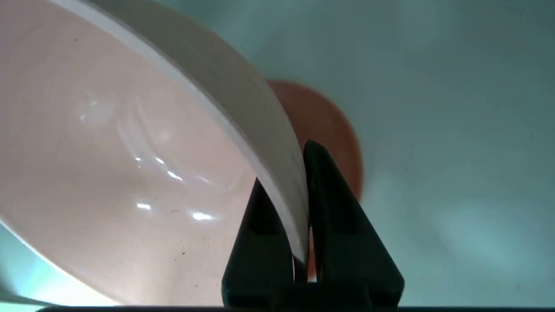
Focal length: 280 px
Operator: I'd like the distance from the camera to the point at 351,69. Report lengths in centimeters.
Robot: The depth is 18.8 centimeters.
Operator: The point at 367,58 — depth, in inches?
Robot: Roughly 7.4 inches.
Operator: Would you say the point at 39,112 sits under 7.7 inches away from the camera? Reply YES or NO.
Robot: YES.
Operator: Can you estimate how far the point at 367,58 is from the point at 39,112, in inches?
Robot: I'd say 7.2 inches.
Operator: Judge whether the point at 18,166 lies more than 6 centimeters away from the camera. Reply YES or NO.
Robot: YES.
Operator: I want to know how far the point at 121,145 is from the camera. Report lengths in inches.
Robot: Maybe 5.6 inches.
